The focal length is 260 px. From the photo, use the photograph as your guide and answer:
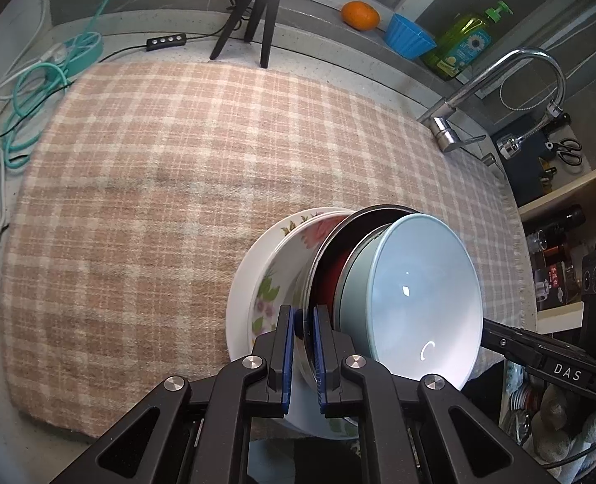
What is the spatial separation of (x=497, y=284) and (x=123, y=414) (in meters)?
0.580

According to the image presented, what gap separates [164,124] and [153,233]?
4.69 inches

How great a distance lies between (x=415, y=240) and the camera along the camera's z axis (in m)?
0.138

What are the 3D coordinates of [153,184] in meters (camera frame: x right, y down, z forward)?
(-0.131, -0.053, 0.202)

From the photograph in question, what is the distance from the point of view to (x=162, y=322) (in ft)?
0.572

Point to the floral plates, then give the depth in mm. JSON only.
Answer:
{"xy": [267, 286], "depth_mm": 163}

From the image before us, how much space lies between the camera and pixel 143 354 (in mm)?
160

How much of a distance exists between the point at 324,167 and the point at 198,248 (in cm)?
16.0

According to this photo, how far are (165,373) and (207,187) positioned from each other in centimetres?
16.5

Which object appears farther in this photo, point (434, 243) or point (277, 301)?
point (277, 301)

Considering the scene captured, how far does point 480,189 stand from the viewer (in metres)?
0.436

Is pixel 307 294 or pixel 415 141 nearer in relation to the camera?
pixel 307 294

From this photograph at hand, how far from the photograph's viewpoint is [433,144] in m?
0.402

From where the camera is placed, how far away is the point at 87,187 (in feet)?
0.571

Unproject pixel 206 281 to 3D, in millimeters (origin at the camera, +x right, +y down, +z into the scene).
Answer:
(-74, 32, 197)

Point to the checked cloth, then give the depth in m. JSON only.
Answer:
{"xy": [163, 178], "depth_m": 0.206}

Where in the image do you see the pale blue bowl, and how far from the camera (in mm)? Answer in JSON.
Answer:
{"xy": [424, 298], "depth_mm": 144}

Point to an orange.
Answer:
(360,14)

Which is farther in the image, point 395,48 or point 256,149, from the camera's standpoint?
point 395,48

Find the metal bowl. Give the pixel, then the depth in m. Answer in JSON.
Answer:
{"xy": [329, 261], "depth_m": 0.133}

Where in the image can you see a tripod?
(254, 16)

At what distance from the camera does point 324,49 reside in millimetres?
389

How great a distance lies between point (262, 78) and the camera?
0.961ft
